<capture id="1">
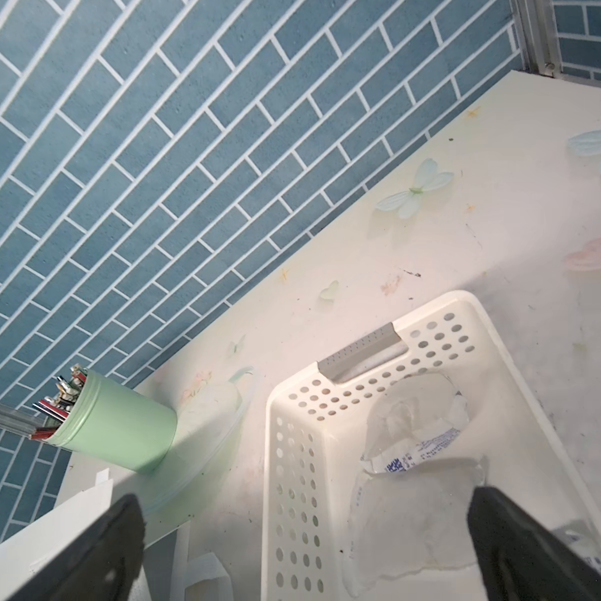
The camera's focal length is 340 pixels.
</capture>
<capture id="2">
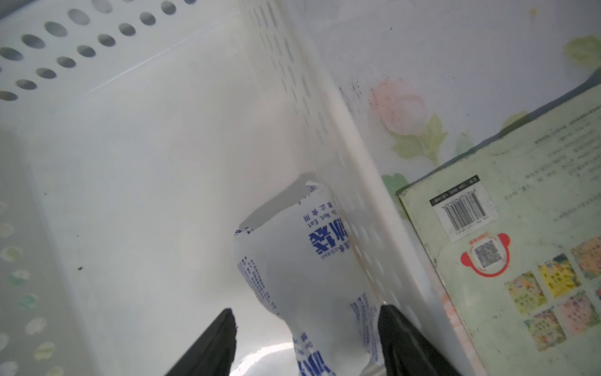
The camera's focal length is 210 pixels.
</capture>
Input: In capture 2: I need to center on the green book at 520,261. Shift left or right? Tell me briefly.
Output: I'd say right.
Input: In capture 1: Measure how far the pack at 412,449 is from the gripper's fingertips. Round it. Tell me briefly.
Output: Approximately 9 inches.
